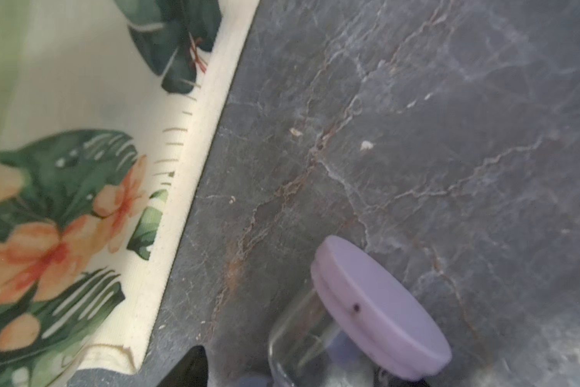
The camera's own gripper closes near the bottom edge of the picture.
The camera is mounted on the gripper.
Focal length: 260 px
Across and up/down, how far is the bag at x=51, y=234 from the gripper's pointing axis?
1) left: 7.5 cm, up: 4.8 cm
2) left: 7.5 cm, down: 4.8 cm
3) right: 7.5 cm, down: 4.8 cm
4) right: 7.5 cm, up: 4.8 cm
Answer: 1
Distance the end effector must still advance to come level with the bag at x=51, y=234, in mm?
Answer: 6 mm.
